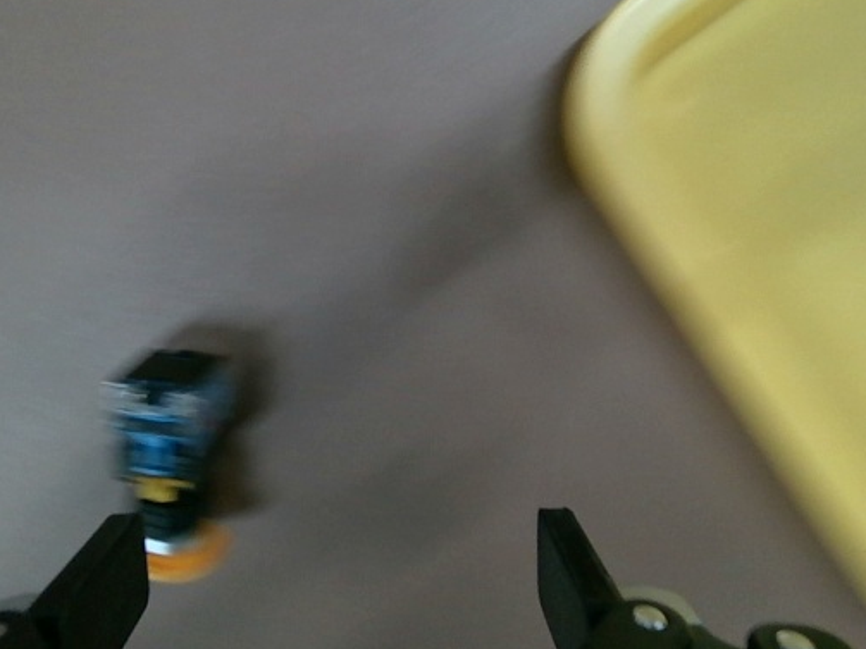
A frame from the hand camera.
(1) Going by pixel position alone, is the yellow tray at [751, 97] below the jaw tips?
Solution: no
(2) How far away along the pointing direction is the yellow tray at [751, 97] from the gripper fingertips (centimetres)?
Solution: 5.8
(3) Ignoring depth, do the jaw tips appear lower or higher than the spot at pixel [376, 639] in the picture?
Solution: higher
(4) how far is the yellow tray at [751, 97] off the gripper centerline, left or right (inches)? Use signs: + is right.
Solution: 5.0
